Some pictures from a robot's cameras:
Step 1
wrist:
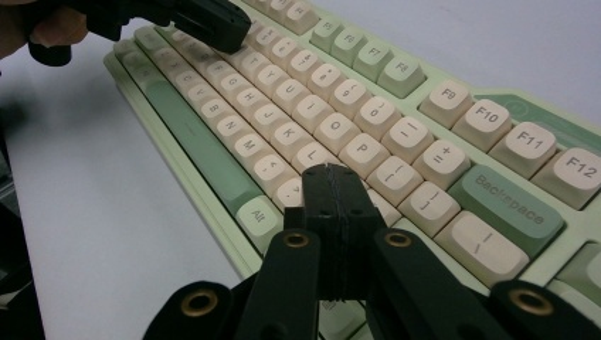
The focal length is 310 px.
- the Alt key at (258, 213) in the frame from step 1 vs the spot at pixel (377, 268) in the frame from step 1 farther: the Alt key at (258, 213) in the frame from step 1
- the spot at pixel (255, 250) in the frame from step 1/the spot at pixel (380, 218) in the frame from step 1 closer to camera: the spot at pixel (380, 218) in the frame from step 1
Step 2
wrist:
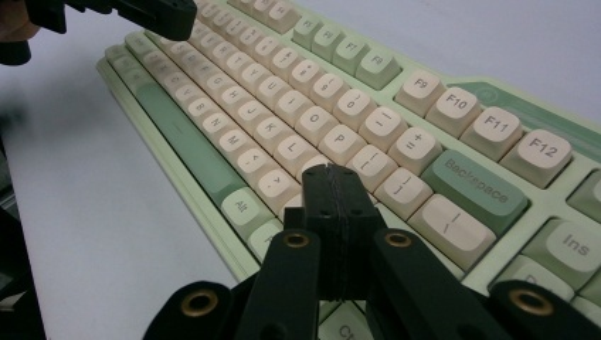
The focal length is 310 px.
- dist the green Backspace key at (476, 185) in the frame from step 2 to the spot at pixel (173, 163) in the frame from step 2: 0.150 m
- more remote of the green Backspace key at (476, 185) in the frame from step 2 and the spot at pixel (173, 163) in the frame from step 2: the spot at pixel (173, 163) in the frame from step 2
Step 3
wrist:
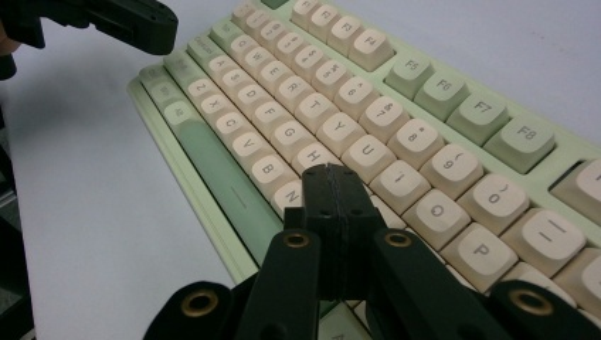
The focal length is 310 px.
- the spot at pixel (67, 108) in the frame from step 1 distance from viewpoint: 0.250 m
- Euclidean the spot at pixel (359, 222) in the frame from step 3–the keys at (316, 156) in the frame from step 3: 0.065 m
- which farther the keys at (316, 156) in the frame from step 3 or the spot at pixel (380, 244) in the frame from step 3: the keys at (316, 156) in the frame from step 3
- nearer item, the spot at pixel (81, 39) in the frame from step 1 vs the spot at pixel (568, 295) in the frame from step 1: the spot at pixel (568, 295) in the frame from step 1
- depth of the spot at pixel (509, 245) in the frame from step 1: 0.108 m
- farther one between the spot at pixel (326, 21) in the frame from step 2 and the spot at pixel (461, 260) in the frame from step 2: the spot at pixel (326, 21) in the frame from step 2
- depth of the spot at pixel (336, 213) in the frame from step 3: 0.079 m
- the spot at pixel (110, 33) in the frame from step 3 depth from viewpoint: 0.167 m
